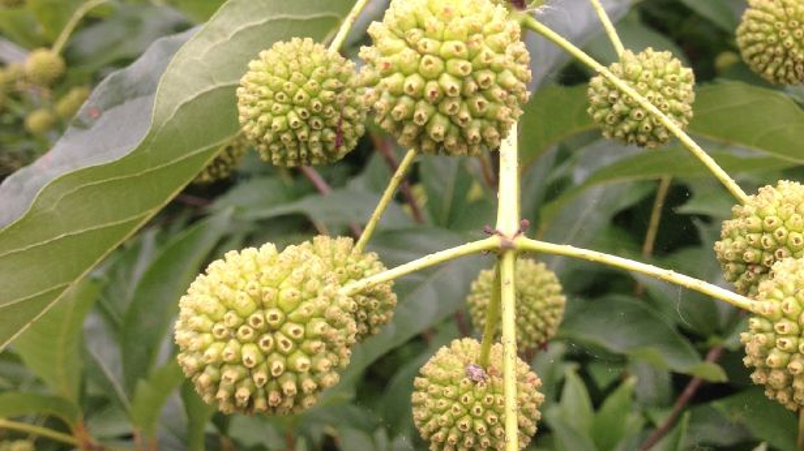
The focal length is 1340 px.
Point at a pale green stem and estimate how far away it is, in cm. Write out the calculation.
Location: (638, 270)
Opposite edges: (518, 239), (758, 304)
Size in the image = sqrt((758 - 518)^2 + (304 - 239)^2) = 249 px
True size: about 2.7 cm
Distance = focal length * true size / size in the image = 1340 * 2.7 / 249 = 14.5 cm
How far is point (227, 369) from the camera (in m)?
0.14
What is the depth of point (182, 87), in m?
0.16
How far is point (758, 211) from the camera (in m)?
0.16
